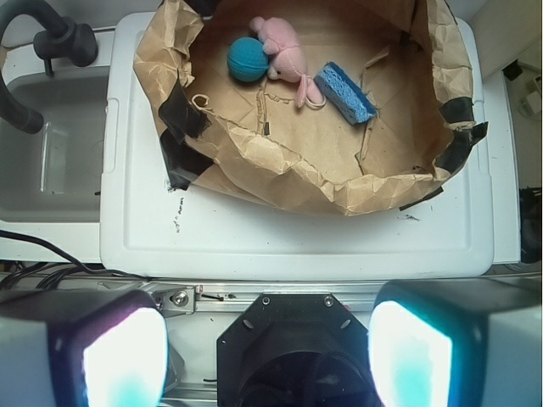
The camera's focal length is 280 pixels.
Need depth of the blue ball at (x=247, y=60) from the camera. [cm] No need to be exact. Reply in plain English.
In this image, the depth of the blue ball at (x=247, y=60) is roughly 29 cm.

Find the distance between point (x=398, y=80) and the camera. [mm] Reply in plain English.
From the viewpoint of this photo, point (x=398, y=80) is 304 mm away.

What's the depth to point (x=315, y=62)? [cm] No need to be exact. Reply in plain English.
Point (x=315, y=62) sits 31 cm from the camera.

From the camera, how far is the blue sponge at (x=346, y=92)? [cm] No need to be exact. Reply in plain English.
Seen from the camera, the blue sponge at (x=346, y=92) lies at a depth of 29 cm.

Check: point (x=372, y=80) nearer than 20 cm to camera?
no

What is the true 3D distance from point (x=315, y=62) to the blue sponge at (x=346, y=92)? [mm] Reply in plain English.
Taking depth into account, point (x=315, y=62) and the blue sponge at (x=346, y=92) are 55 mm apart.

